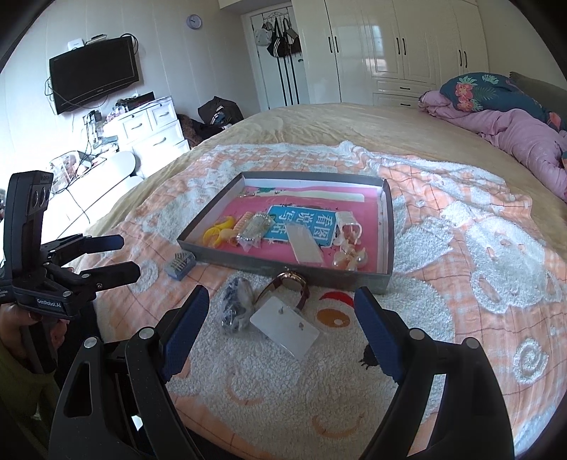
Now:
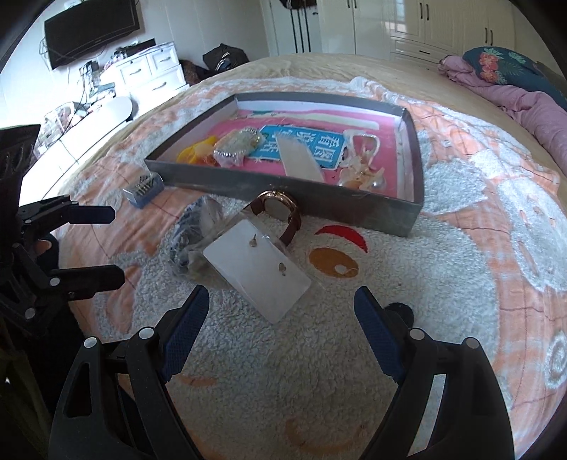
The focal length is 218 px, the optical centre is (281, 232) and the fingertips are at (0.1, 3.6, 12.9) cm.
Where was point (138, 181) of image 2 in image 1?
[174, 258]
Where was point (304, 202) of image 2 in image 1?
[310, 278]
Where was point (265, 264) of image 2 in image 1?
[290, 324]
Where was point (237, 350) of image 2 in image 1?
[277, 378]
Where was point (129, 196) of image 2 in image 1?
[169, 271]
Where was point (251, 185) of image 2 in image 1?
[271, 267]
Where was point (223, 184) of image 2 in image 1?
[248, 264]
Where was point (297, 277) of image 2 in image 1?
[310, 330]
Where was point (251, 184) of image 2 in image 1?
[270, 266]
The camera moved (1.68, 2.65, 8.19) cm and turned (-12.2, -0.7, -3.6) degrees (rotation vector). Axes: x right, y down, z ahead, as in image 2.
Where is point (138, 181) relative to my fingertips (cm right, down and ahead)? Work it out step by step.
Match in image 1: (174, 258)
Lens distortion: too large to triangulate
Estimated depth ≈ 22.0 cm
Right of the camera ≈ -17.7 cm
Down from the camera ≈ -6.3 cm
From the fingertips = (right, down, depth) − fingertips = (-17.7, -6.3, 22.0) − (0.1, 3.6, 12.9) = (-17.8, -9.9, 9.1) cm
Would the fingertips close on that exact spot? no
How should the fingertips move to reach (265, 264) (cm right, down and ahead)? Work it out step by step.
Match in image 1: (290, 324)
Lens distortion: small
With the camera's turn undone = (290, 324) rotated by (12.2, 0.7, 3.6) degrees = (288, 274)
Disparity in x = 288 − 265 = 23 px
Pixels from centre = 288 − 281 = 7 px
Depth = (focal length × move right − pixels from centre × move ahead) / disparity = (218 × 1.68 − 7 × 8.19) / 23 = (366.24 − 57.33) / 23 = 308.91 / 23 = 13.4 cm
Right of the camera = (x − centre x) × depth / focal length = (265 − 281) × 13.4 / 218 = -1.0 cm
Down from the camera = (y − centre y) × depth / focal length = (264 − 232) × 13.4 / 218 = 2.0 cm
From the fingertips = (right, down, depth) − fingertips = (-1.0, 2.0, 13.4) − (0.1, 3.6, 12.9) = (-1.1, -1.6, 0.5) cm
Would the fingertips close on that exact spot? maybe
